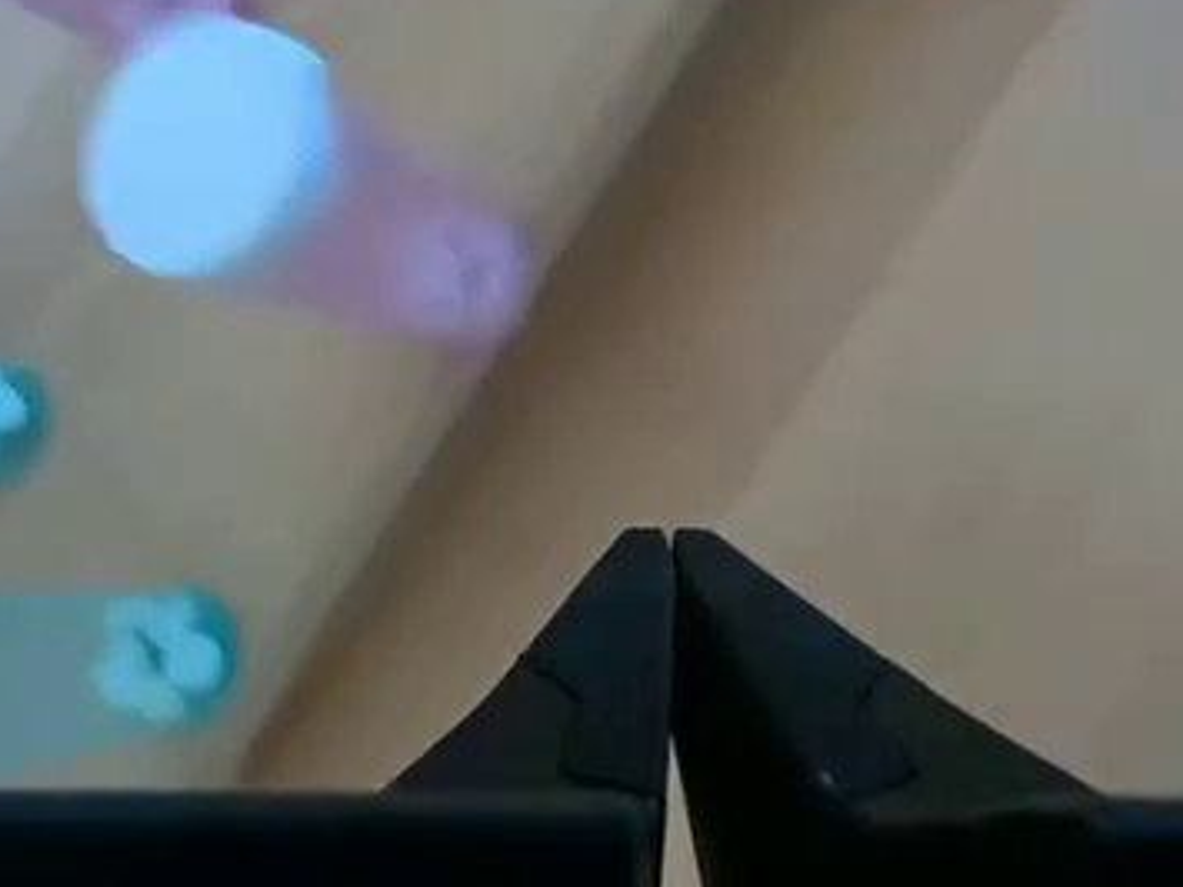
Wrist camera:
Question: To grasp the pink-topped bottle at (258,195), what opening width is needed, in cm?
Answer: 2.3 cm.

